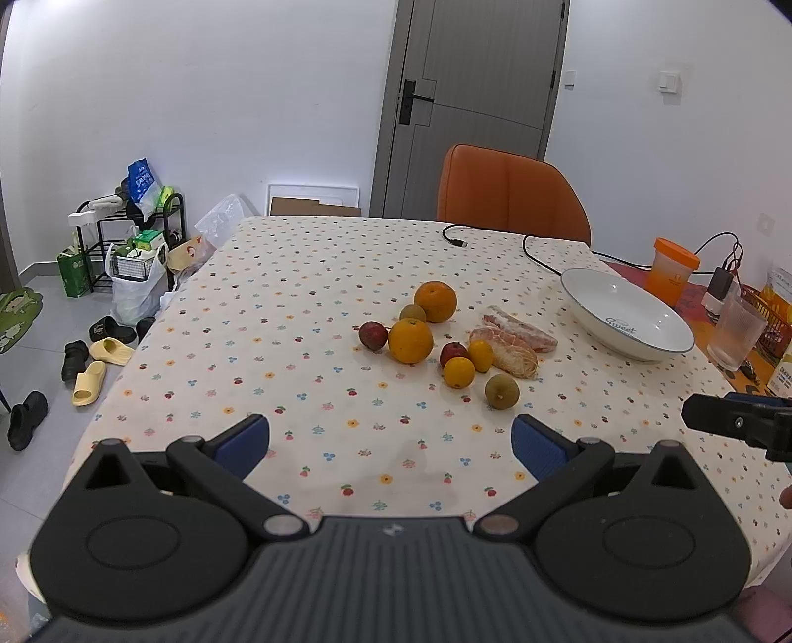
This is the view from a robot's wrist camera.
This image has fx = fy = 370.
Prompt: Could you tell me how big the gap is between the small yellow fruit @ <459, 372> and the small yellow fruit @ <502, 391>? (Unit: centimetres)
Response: Approximately 1.4cm.

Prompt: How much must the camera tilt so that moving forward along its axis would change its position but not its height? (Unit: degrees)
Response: Approximately 32°.

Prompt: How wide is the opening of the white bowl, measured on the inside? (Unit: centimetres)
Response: Approximately 19.1cm.

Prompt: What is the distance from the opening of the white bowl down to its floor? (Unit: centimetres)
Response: Approximately 3.3cm.

